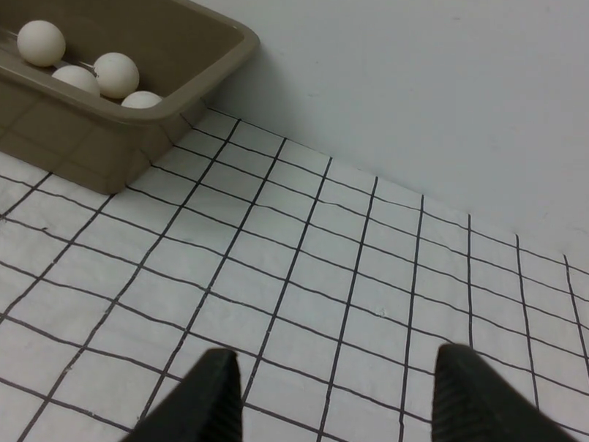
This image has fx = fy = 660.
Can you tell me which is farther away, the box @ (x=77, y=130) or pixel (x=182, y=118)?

Pixel (x=182, y=118).

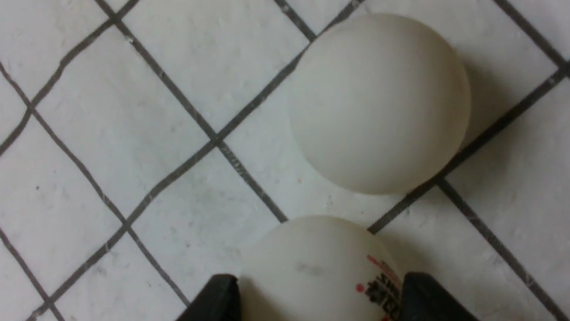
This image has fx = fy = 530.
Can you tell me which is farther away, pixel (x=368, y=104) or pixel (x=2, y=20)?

Pixel (x=2, y=20).

